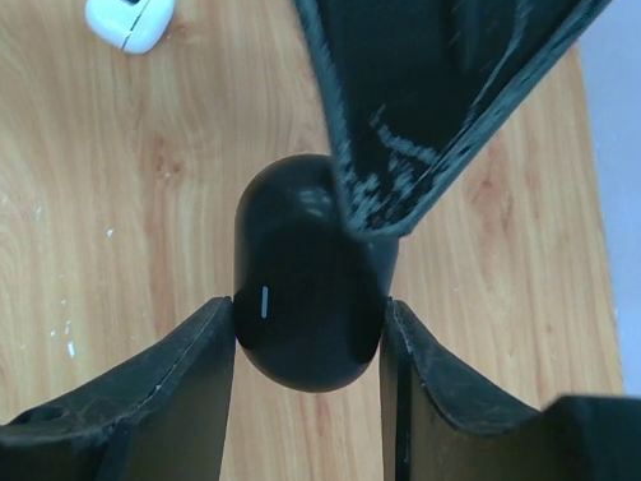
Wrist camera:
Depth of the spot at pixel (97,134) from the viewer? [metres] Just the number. 0.330
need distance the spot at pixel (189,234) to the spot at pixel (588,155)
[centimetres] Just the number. 41.6
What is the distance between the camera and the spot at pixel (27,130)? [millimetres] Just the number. 312
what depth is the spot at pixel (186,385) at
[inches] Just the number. 4.1
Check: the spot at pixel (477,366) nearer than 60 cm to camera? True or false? True.
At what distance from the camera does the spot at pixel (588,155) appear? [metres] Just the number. 0.552
